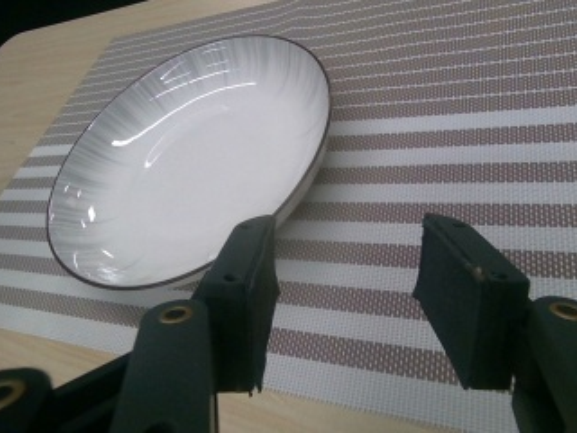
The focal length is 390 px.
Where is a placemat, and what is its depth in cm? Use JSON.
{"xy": [511, 125], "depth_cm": 19.8}
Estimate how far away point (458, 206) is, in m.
0.184
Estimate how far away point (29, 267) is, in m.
0.265
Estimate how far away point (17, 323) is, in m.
0.241
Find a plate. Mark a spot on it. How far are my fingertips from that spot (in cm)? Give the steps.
Where the fingertips would meet: pixel (344, 239), depth ≈ 11.2 cm
Plate: pixel (195, 157), depth ≈ 26.6 cm
Forward = object depth - fingertip depth = 26.6 - 11.2 = 15.4 cm
Right of the fingertips ≈ -8.8 cm
Down from the fingertips ≈ -4.6 cm
Distance = √(forward² + right² + down²) = √(15.4² + (-8.8)² + (-4.6)²) = 18.3 cm
